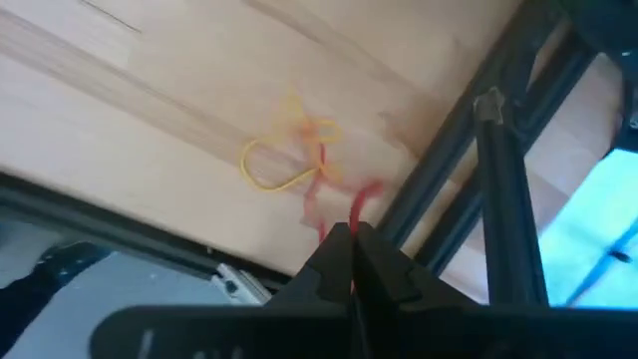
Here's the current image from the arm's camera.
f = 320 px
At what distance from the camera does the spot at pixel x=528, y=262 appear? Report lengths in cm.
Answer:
Estimated at 16.8 cm.
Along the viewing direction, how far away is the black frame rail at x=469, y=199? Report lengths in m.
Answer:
I'd say 0.282 m.
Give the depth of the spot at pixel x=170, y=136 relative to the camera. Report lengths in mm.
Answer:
Around 225 mm.
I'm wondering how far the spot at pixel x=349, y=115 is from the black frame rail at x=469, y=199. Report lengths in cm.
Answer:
I get 13.2 cm.
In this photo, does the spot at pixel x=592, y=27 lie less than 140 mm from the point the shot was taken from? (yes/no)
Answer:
No
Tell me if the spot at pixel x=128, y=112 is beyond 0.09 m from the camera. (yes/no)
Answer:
Yes
